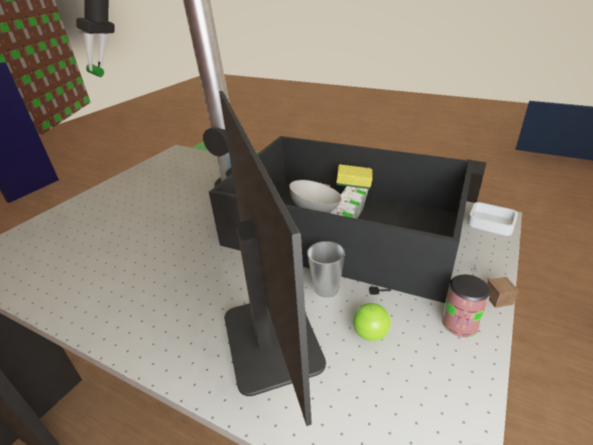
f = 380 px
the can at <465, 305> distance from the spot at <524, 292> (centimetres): 161
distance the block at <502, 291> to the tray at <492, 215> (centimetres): 38
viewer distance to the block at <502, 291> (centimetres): 79
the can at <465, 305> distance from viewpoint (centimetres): 71
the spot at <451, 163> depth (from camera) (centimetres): 105
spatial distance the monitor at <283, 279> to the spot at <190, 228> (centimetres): 77
